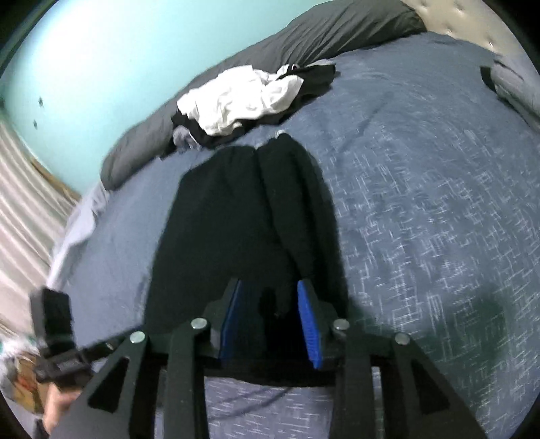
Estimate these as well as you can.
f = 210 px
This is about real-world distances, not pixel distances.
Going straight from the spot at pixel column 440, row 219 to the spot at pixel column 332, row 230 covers 10.6 centimeters.
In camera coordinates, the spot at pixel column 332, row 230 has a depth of 19.2 centimeters.
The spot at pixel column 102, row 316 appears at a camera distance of 32.9 centimeters.
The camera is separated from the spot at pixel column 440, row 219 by 13.3 centimeters.
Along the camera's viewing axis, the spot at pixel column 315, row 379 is 11.6 centimeters out.
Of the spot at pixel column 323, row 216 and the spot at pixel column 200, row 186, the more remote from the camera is the spot at pixel column 200, row 186.
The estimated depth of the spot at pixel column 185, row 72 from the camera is 78.7 centimeters.
